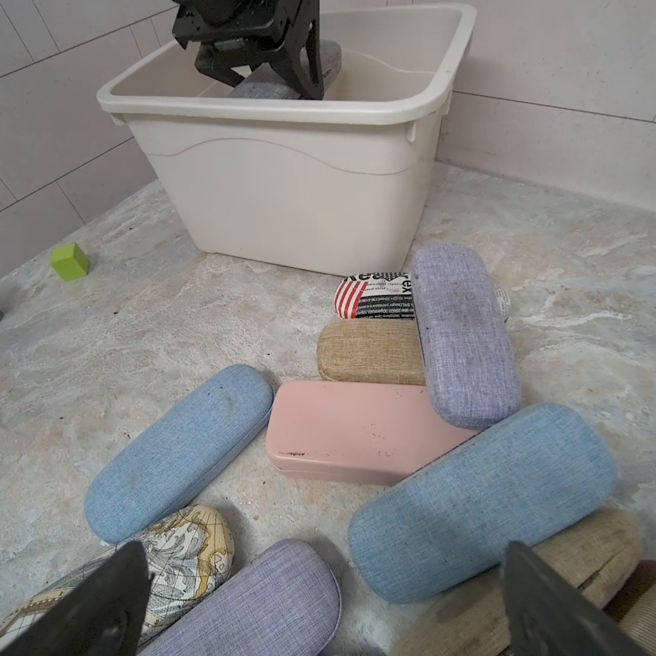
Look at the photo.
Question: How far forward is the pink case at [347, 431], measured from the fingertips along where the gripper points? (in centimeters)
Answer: I'd say 16 cm.

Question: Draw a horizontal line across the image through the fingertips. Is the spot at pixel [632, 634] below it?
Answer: Yes.

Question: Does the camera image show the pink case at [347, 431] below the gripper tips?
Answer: No.

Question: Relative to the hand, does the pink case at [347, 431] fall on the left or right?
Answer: Right, as far as I can tell.

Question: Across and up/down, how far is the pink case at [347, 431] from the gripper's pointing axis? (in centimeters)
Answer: It's 2 cm to the right and 9 cm down.

